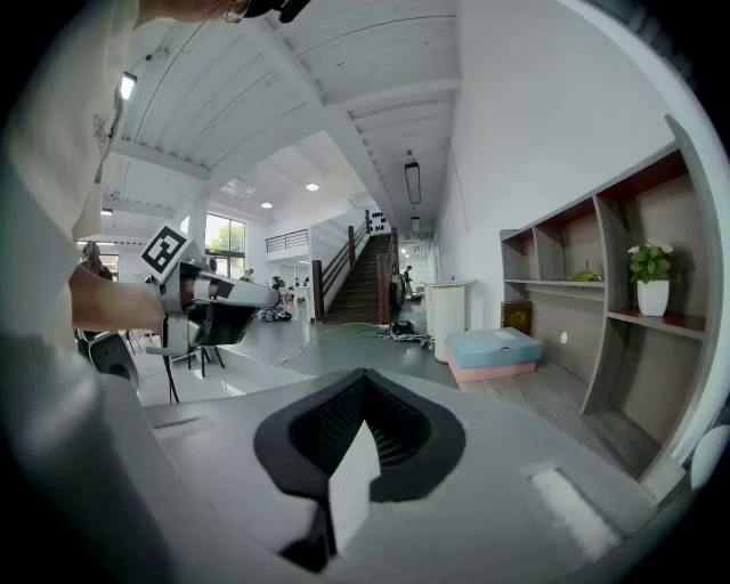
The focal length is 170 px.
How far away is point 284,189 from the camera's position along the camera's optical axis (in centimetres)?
437.5

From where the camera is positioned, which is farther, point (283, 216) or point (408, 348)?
point (283, 216)

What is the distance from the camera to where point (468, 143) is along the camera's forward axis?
1.162 metres

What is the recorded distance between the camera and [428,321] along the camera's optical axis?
2.262 meters

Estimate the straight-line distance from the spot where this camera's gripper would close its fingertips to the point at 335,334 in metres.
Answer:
2.683

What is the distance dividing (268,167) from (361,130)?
3.029m

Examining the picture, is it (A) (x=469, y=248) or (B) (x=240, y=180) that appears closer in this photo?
(A) (x=469, y=248)

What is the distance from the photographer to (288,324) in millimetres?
3437

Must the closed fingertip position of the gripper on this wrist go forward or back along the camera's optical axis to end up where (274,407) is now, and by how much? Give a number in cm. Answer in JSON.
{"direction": "back", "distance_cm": 4.8}

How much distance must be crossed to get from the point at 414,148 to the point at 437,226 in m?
2.634

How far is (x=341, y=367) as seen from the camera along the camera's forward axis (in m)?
1.567

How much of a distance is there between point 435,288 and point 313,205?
16.709ft

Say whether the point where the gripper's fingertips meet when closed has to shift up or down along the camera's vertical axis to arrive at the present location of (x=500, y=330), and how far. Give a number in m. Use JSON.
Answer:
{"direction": "down", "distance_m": 0.151}

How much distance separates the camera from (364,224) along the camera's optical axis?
6077mm

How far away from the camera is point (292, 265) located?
555.1 centimetres

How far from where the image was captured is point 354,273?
4668mm

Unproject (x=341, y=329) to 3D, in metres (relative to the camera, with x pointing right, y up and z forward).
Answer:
(-0.421, -0.784, 2.976)

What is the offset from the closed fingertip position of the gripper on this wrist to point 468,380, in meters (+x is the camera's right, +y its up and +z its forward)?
(0.374, -0.289, 0.411)

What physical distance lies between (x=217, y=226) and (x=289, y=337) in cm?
498.2

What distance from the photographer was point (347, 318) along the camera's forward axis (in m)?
3.491

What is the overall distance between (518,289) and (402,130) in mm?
2065

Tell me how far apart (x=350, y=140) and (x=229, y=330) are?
2276 mm

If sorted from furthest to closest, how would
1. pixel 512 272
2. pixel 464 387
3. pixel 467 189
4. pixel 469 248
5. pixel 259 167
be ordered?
1. pixel 259 167
2. pixel 469 248
3. pixel 467 189
4. pixel 512 272
5. pixel 464 387

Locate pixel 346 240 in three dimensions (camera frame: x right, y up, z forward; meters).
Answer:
(-0.570, 1.326, 4.995)

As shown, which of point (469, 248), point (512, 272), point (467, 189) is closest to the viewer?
point (512, 272)

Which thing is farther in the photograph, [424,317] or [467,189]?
[424,317]

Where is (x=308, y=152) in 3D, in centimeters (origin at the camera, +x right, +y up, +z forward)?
(-122.0, 284.7, 307.0)
